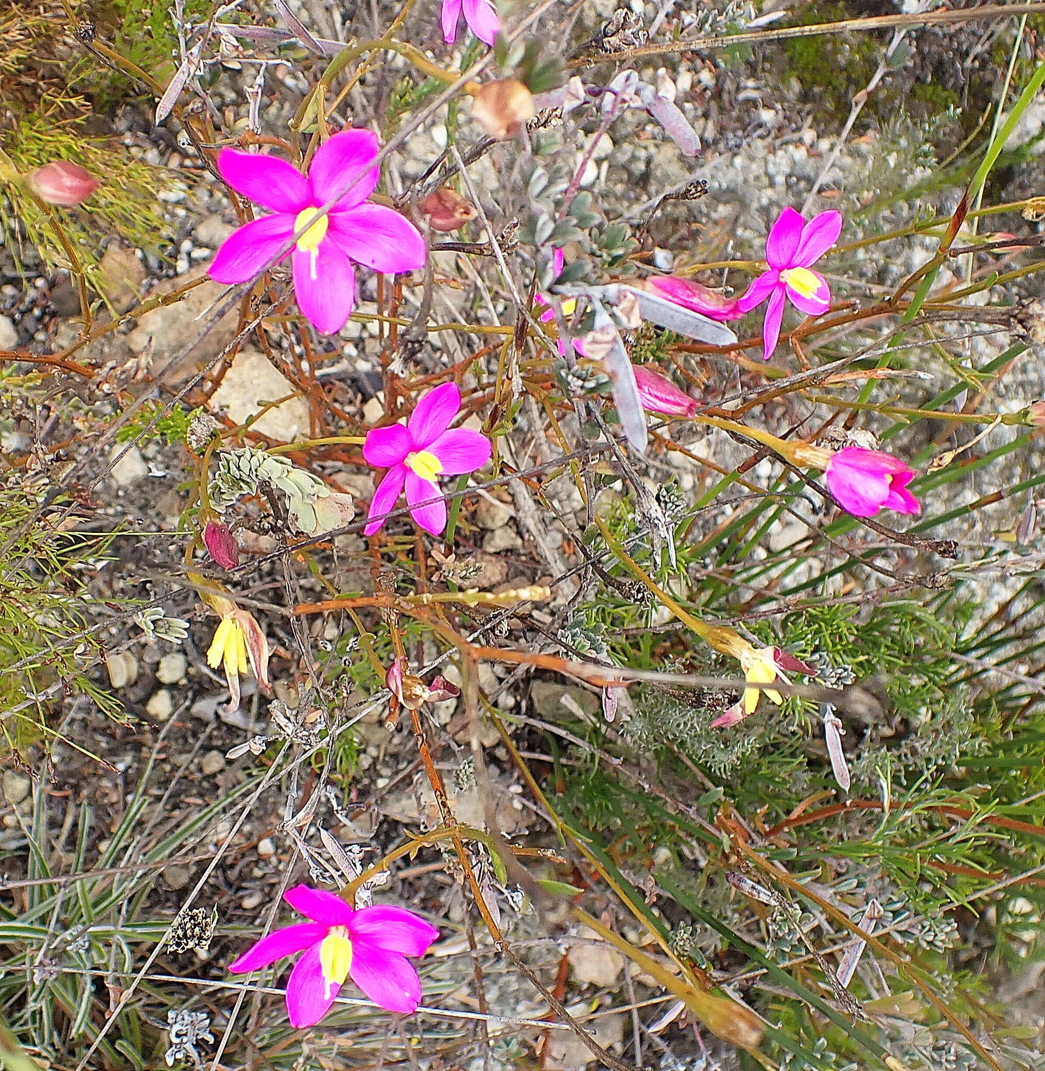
Query: Can you tell how far point 393,245 is from the camera? Tell me briefly.
Result: Looking through the camera, point 393,245 is about 193 millimetres away.
Query: Does the drooping yellow flower seen at 238,647 lie beyond 400 millimetres of the camera?
Result: no
Query: Range to the pink petal seen at 378,238? Tell me briefly.
Result: In camera coordinates, the pink petal seen at 378,238 has a depth of 195 millimetres.
Query: What depth would a depth sensor at the camera report for the brown seed capsule seen at 61,183? Tell me briefly.
Result: Looking through the camera, the brown seed capsule seen at 61,183 is about 201 millimetres away.
